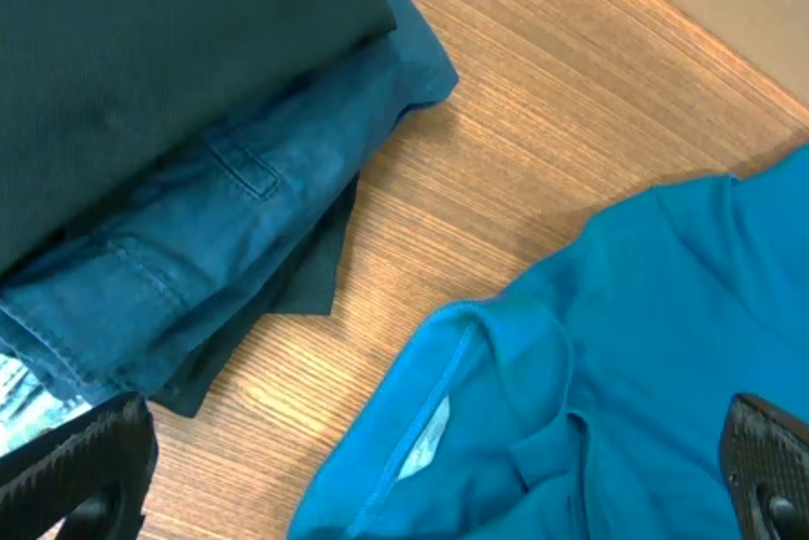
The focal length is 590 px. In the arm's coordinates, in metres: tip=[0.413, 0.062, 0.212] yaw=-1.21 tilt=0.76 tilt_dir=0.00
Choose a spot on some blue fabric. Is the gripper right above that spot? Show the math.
Blue fabric: at (122, 298)
Where the gripper would land: (298, 378)
Gap right in the picture ~ -0.071 m
Gap up in the picture ~ 0.029 m
Picture right, in the arm's axes = (cos(yaw), sin(yaw)) = (cos(-1.21), sin(-1.21)) = (0.353, -0.936)
Picture up, in the arm's axes = (-sin(yaw), cos(yaw)) = (0.936, 0.353)
Move = gap right * picture right + gap up * picture up = -0.071 * (0.353, -0.936) + 0.029 * (0.936, 0.353) = (0.002, 0.077) m
New position = tip + move = (0.413, 0.062) + (0.002, 0.077) = (0.415, 0.139) m
Distance to move = sqrt(0.002**2 + 0.077**2) = 0.077 m
Lined up (within 0.02 m)? 0.077 >= 0.02, so no
